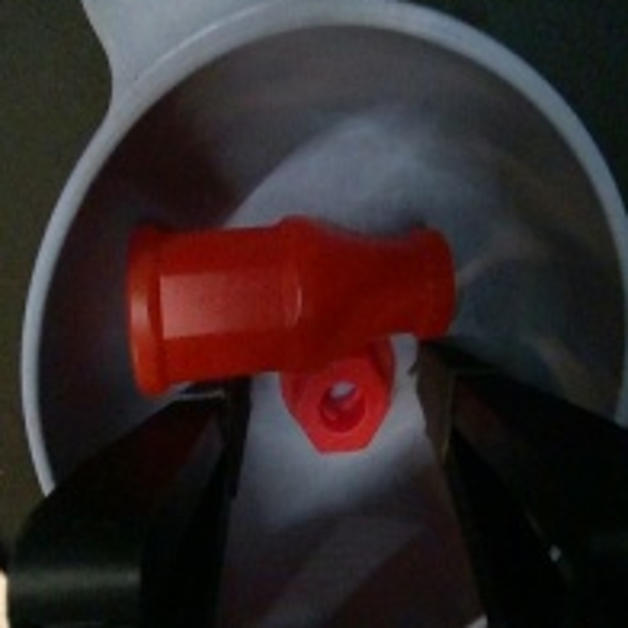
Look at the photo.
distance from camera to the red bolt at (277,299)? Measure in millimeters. 89 millimeters
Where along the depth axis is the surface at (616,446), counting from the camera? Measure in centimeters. 8.3 centimeters
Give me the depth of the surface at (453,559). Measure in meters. 0.126 meters
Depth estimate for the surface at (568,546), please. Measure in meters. 0.076 meters
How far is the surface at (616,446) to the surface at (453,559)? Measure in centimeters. 5.4 centimeters
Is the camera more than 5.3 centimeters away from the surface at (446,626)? Yes
